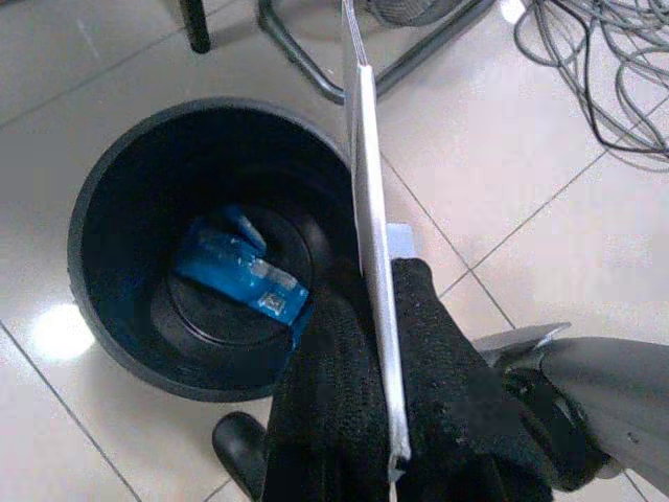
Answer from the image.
Q: distance between the blue wrapper near <237, 270> and the spot at <651, 127> (centimetres)? A rough figure will do. Just the number.
83
What's the additional depth of the spot at <651, 127> compared with the blue wrapper near <237, 270> (centimetres)? A rough figure will do. Just the number.
24
Verify: the spot at <635, 315> has smaller depth from the camera than the spot at <418, 284>.
nope
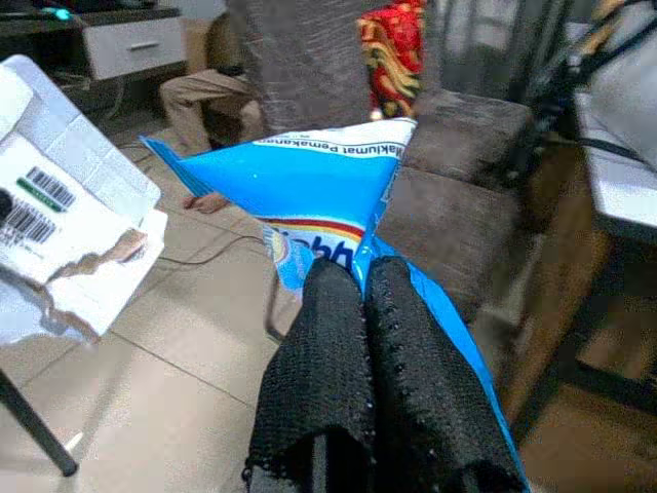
Q: distance between the spot at <636, 177> and the blue wrapper near <318, 201> (centimetres)? A rough figure will do. Just the number.
40
What's the additional depth of the spot at <298, 55> compared with the blue wrapper near <318, 201> (centimetres)? A rough figure will do. Just the number.
70
Verify: the spot at <418, 30> has smaller depth from the camera than the spot at <636, 177>.
nope
